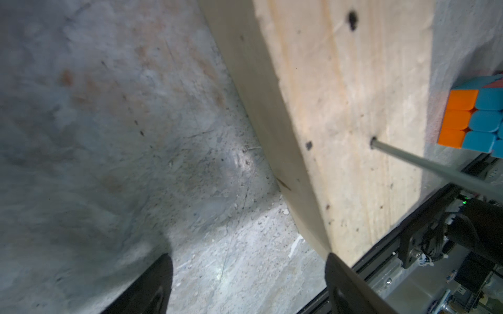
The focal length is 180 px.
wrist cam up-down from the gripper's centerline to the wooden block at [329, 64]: up 3.5 inches
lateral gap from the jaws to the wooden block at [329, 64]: right 1.0 inches
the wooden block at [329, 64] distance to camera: 2.3 inches
